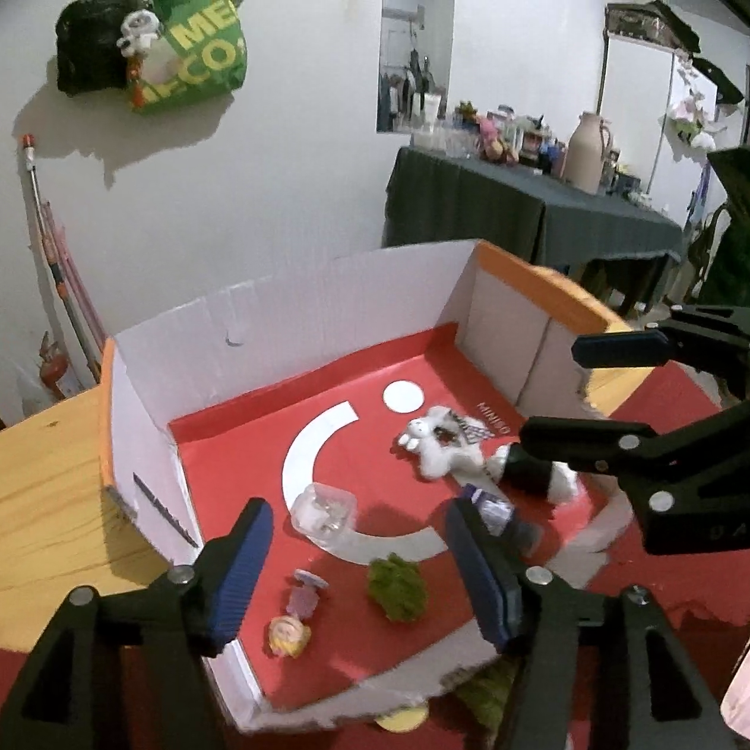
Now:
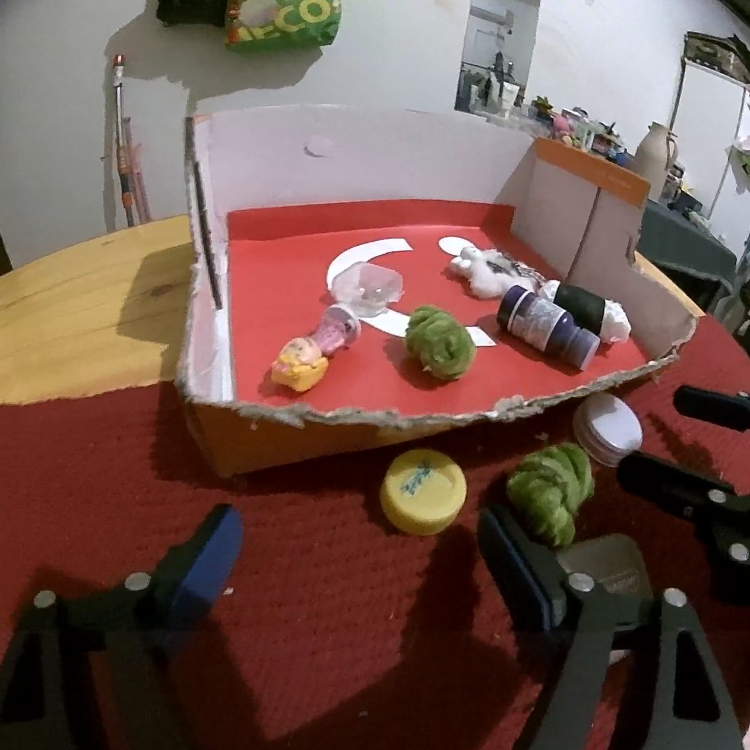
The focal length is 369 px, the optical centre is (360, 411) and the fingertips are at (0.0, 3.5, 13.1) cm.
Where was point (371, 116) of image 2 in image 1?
[290, 285]
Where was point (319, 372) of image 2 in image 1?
[307, 637]
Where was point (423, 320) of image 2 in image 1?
[380, 581]
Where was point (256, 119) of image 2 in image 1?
[164, 328]
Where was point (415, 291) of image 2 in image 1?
[368, 490]
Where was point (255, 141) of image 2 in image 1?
[172, 351]
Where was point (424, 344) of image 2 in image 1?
[385, 604]
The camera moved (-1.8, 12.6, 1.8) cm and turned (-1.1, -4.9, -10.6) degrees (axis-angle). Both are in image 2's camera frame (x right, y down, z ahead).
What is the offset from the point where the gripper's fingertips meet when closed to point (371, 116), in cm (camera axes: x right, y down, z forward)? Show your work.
Match in image 1: (290, 285)
Lens distortion: too large to triangulate
Depth by eye ≈ 20.7 cm
Right of the camera ≈ 0.8 cm
Down from the camera ≈ -21.7 cm
Offset = (right, down, depth) - fingertips = (0.8, -21.7, 20.7) - (0.0, 3.5, 13.1) = (0.8, -25.2, 7.6) cm
Would the fingertips close on that exact spot? no
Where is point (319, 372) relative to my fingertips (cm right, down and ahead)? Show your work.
Match in image 1: (307, 637)
Lens distortion: too large to triangulate
Depth by eye ≈ 15.1 cm
Right of the camera = (x - centre x) · depth / focal length = (319 - 360) · 15.1 / 369 = -1.7 cm
Down from the camera = (y - centre y) · depth / focal length = (372 - 411) · 15.1 / 369 = -1.6 cm
Offset = (right, down, depth) - fingertips = (-1.7, -1.6, 15.1) - (0.0, 3.5, 13.1) = (-1.7, -5.1, 2.0) cm
Would the fingertips close on that exact spot? no
